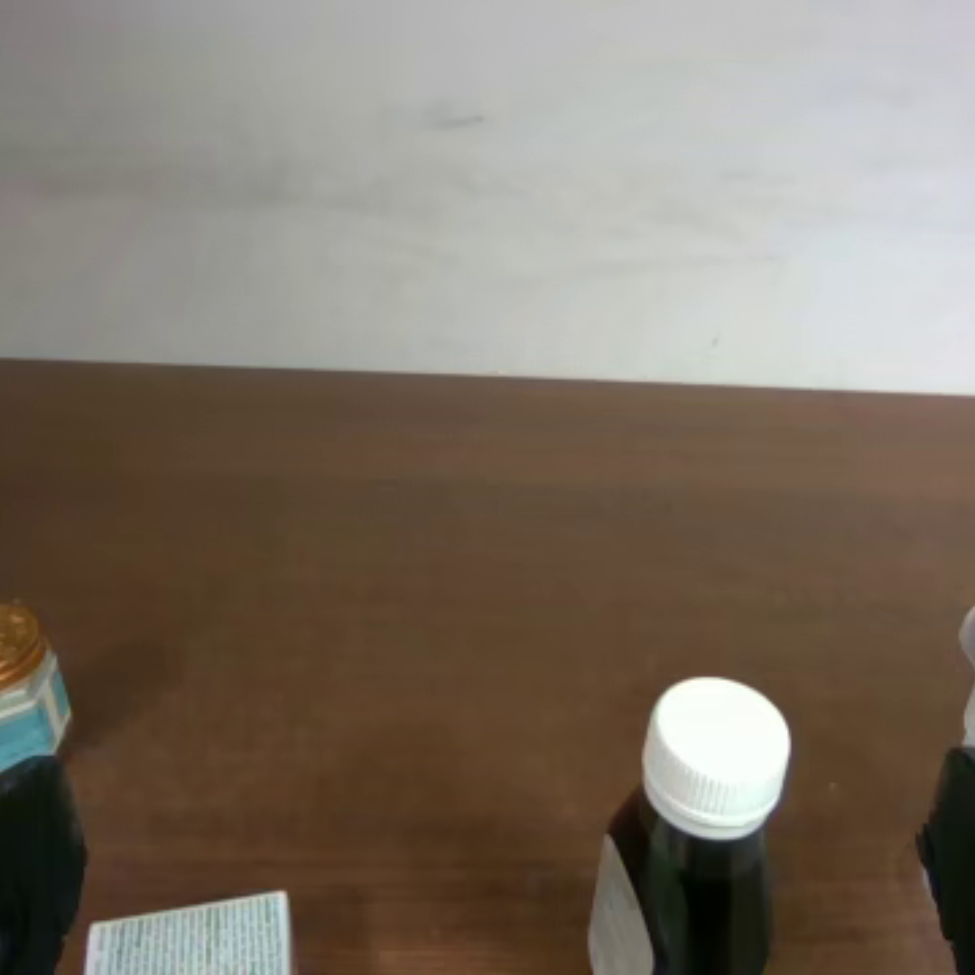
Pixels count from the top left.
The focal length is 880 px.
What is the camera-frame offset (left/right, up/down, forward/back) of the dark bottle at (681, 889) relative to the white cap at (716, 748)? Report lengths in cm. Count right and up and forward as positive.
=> -0.6, -3.4, 0.9
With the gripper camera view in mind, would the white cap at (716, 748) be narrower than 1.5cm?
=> No
